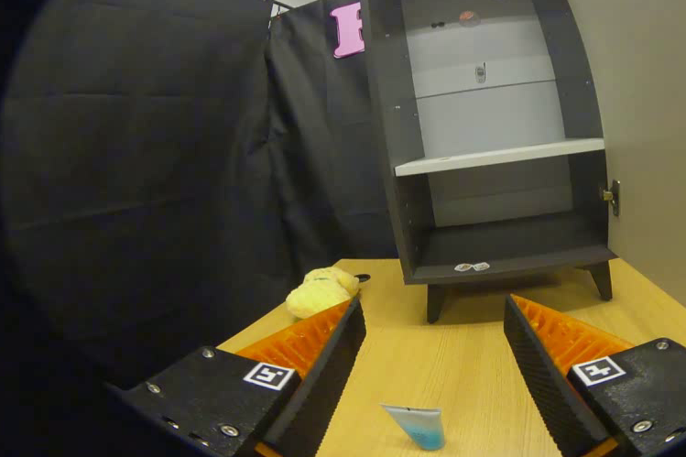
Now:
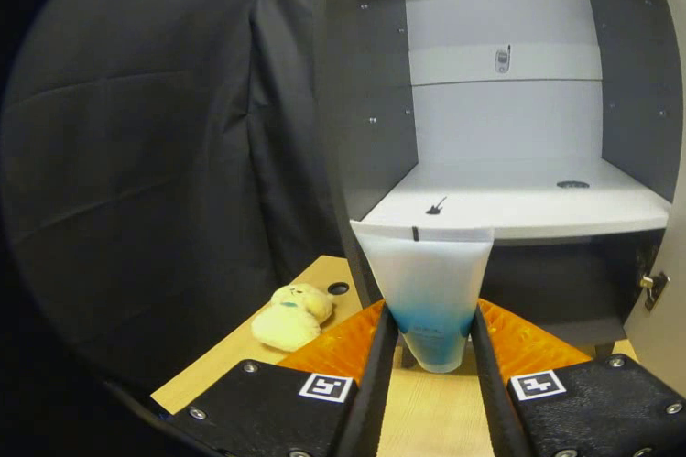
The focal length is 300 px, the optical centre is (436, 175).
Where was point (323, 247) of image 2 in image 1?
[339, 255]
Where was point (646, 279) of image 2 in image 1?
[606, 193]
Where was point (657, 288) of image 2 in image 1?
[615, 194]
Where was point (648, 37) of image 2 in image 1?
[574, 37]
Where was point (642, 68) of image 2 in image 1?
[575, 60]
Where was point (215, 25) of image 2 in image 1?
[236, 60]
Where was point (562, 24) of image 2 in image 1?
[521, 42]
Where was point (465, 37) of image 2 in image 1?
[452, 60]
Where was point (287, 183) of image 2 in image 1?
[306, 199]
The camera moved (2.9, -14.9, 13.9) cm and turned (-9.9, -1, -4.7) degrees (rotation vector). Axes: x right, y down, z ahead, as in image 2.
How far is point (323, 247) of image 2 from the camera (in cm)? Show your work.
In image 1: (339, 255)
Lens distortion: too large to triangulate
Depth by eye ≈ 95.6 cm
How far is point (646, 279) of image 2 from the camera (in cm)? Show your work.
In image 1: (606, 193)
Lens distortion: too large to triangulate
Depth by eye ≈ 25.7 cm
